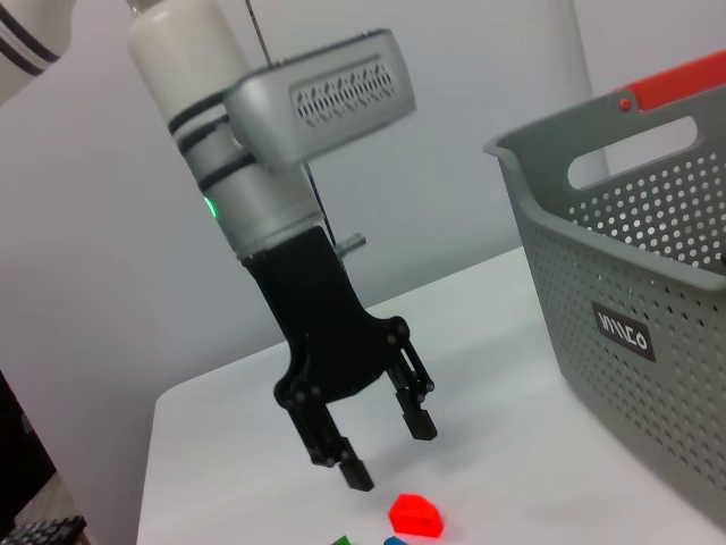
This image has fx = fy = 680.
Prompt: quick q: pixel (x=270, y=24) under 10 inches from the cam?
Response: no

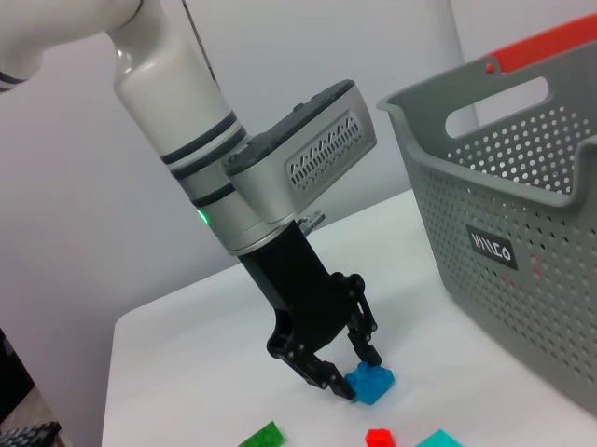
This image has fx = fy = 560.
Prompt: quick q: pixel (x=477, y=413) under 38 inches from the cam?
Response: yes

